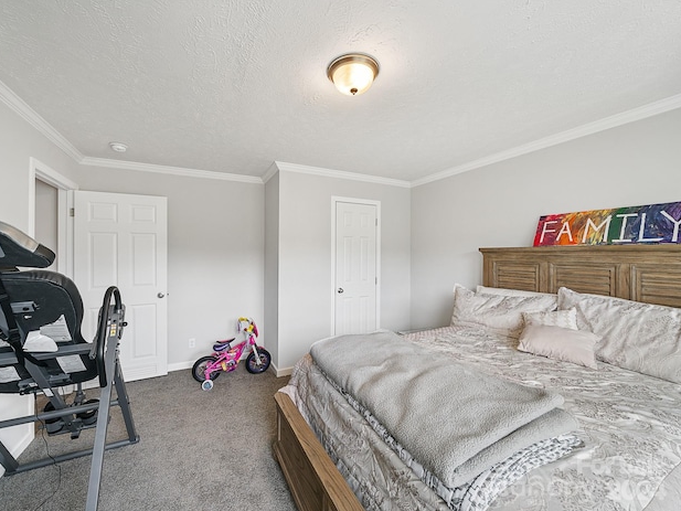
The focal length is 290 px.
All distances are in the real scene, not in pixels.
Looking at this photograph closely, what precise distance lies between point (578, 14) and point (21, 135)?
3.43 meters

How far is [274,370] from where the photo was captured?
3.40 meters

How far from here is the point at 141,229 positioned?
3199 mm

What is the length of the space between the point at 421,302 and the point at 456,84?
2.87 metres

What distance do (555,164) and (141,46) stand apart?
3205mm

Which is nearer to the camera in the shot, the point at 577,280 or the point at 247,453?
the point at 247,453

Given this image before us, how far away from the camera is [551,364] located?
1.80 m

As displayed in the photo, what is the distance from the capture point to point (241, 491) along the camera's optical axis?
171 centimetres

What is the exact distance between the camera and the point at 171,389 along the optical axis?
299 cm

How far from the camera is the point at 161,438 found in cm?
218

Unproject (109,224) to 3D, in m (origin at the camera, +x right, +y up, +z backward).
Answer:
(-2.48, 0.33, -3.08)

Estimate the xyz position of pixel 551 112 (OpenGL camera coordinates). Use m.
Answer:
(1.58, 1.08, -2.19)

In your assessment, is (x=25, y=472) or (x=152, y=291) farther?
(x=152, y=291)

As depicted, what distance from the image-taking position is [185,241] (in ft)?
11.6

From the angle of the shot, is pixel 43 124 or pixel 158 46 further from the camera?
pixel 43 124

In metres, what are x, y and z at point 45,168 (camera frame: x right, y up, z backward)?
(-2.40, 0.71, -2.33)

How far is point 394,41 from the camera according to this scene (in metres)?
1.46

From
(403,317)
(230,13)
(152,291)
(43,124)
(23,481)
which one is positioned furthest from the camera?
(403,317)

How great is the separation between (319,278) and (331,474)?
7.96 feet

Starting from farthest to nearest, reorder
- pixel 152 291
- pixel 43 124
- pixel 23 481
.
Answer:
pixel 152 291 → pixel 43 124 → pixel 23 481

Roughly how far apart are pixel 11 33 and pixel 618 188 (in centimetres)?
390

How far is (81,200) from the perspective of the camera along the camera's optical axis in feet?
9.69

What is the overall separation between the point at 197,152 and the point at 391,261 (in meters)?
2.75
